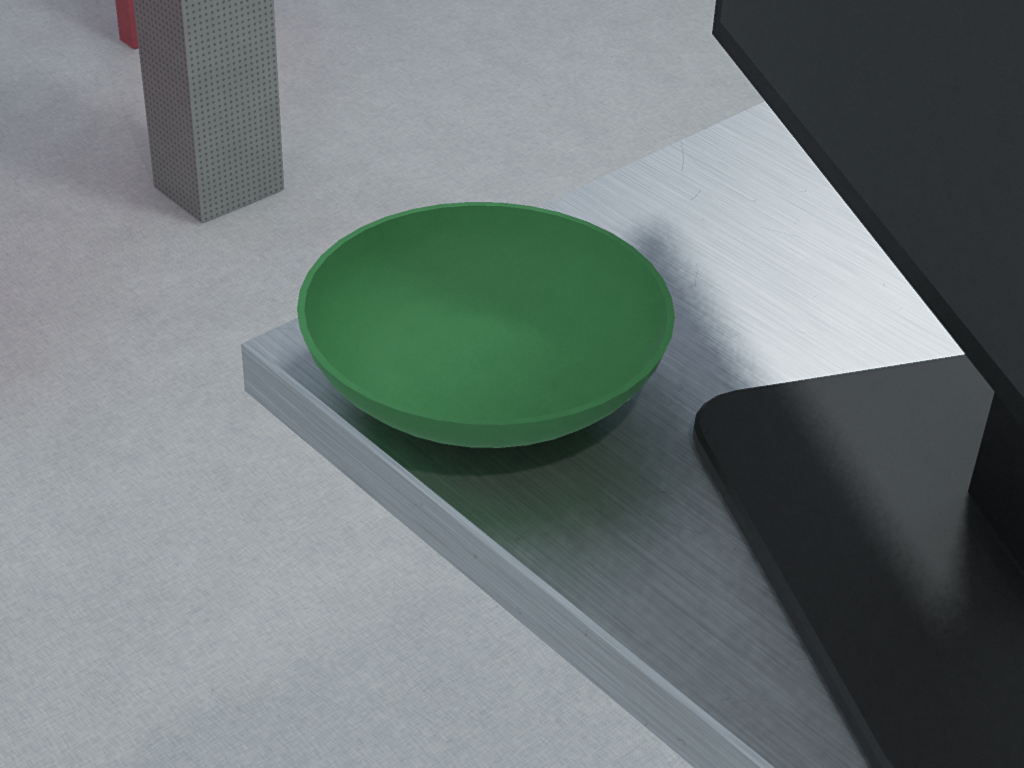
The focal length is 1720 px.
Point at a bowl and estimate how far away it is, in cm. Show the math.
Pixel: (485, 322)
Edges: (299, 325), (673, 325)
Span in the image = 673 - 299 = 374 px
Real span ~ 15.1 cm
Depth = focal length * real span / span in the image = 1720 * 15.1 / 374 = 69.4 cm
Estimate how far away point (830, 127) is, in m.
0.72
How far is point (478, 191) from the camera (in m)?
2.26
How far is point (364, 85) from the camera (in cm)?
247.2
